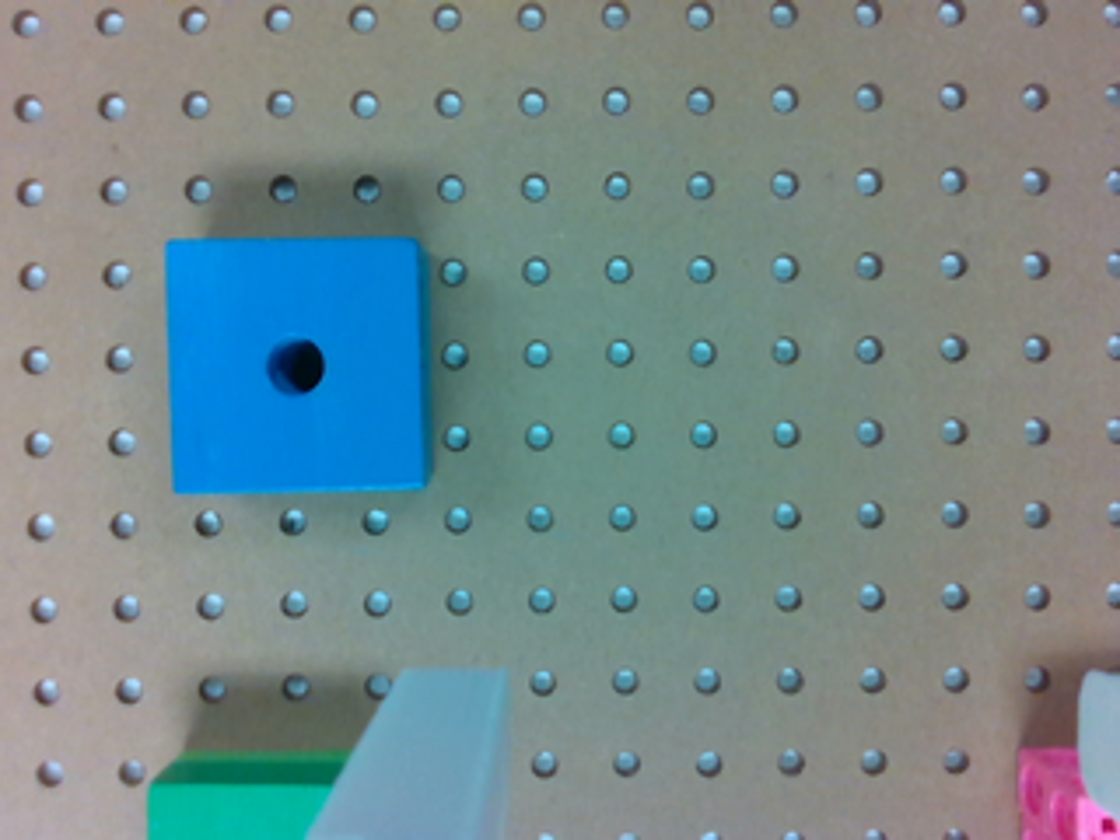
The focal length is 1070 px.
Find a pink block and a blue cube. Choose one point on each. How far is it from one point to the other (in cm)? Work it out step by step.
Pink block: at (1055, 810), depth ≈ 31.0 cm
Blue cube: at (299, 337), depth ≈ 29.8 cm
Difference in the image plane ≈ 25.3 cm
Depth difference = 31.0 - 29.8 = 1.2 cm
Straight-line distance = √(difference in the image plane² + depth difference²) = √(25.3² + 1.2²) = 25.3 cm
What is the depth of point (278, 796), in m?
0.307
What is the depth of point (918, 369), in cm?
33.0
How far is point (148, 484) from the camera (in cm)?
33.0
